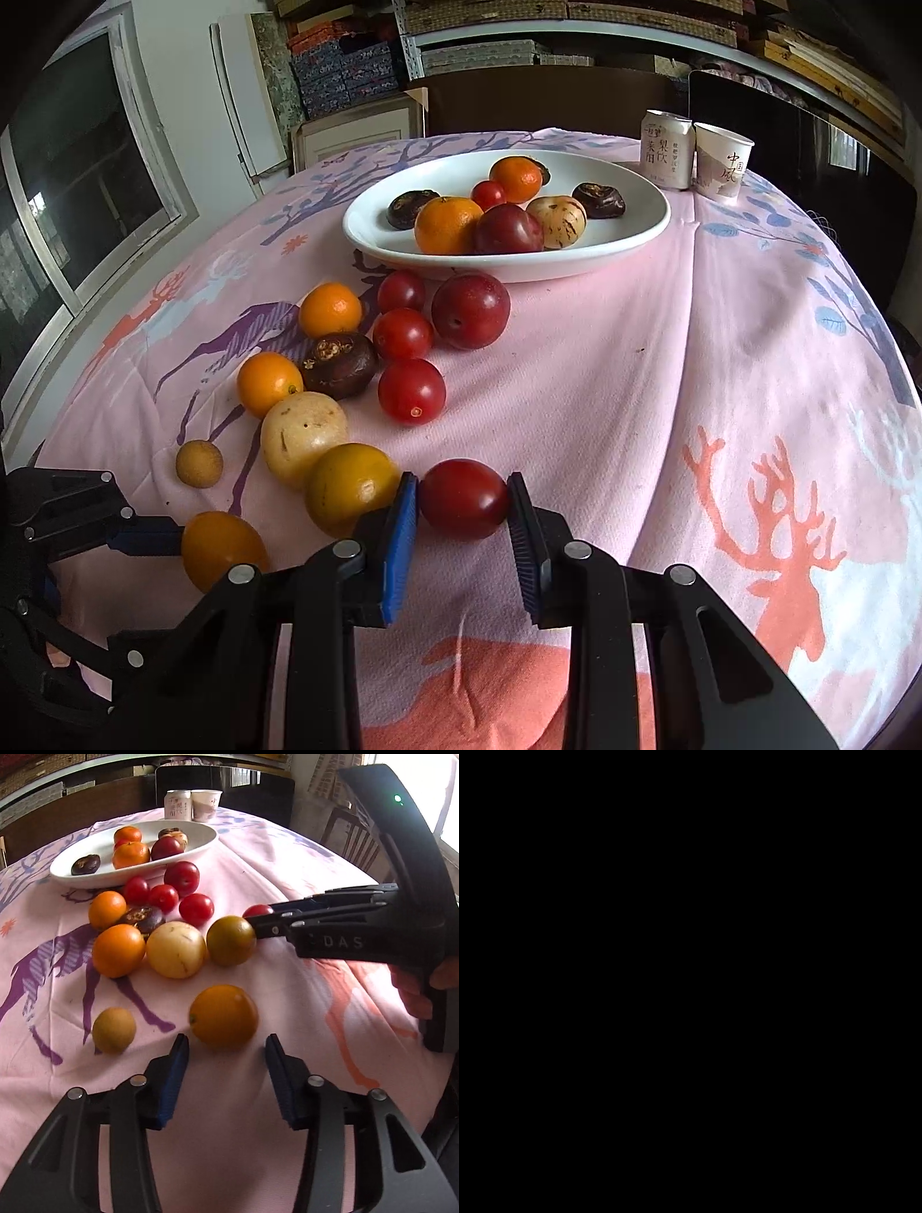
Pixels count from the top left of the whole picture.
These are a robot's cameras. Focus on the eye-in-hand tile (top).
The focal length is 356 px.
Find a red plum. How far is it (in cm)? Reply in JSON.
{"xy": [465, 500], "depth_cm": 10.6}
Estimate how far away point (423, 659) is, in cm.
9.1
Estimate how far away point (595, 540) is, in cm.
11.0
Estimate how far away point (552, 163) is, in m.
0.30
